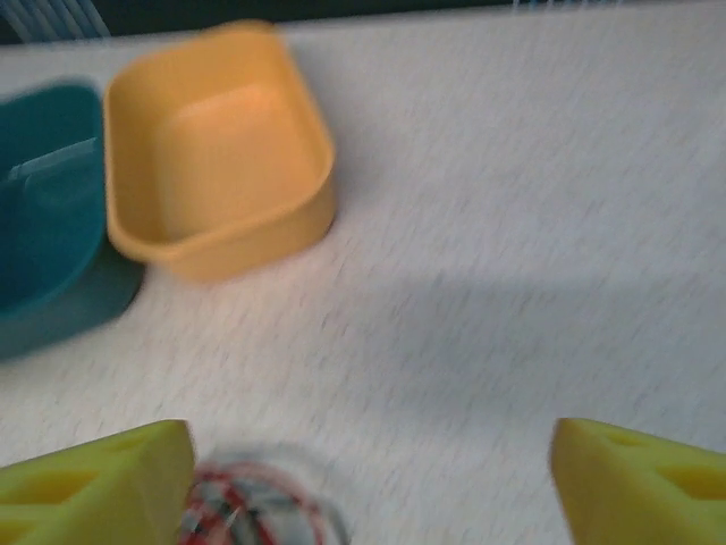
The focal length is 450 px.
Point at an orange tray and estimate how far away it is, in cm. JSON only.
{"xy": [220, 152], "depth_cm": 41.4}
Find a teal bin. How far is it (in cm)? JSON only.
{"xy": [66, 283], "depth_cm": 27.8}
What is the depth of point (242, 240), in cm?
29.0
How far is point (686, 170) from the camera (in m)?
0.342
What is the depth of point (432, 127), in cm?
40.2
